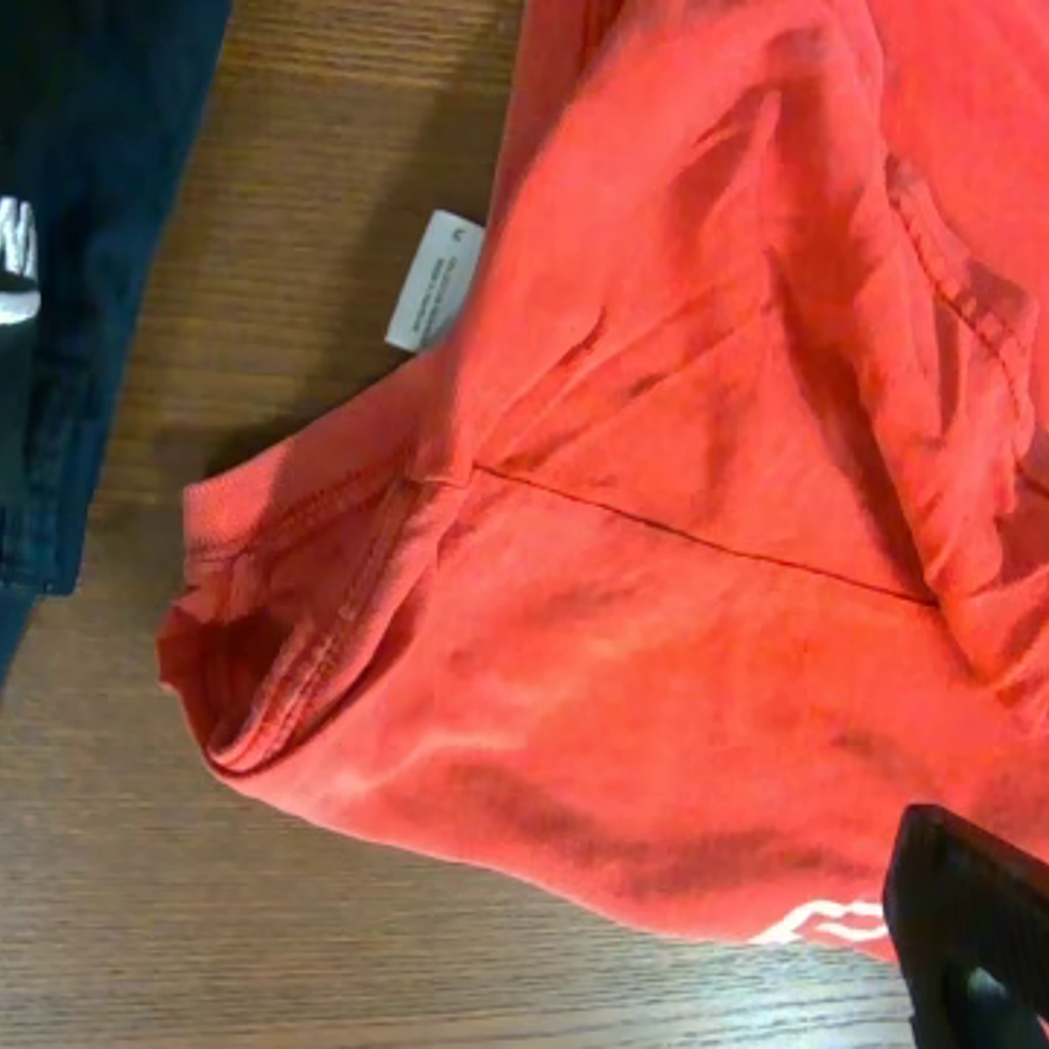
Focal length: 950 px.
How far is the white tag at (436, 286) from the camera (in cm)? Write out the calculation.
True span ≈ 3.3 cm
Opposite edges: (413, 350), (462, 219)
Apparent span = sqrt((462 - 413)^2 + (350 - 219)^2) = 140 px
Distance from the camera = focal length * true span / apparent span = 950 * 3.3 / 140 = 22.4 cm
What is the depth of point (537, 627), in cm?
23.3
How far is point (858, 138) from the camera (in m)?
0.214
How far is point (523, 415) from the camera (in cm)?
21.9
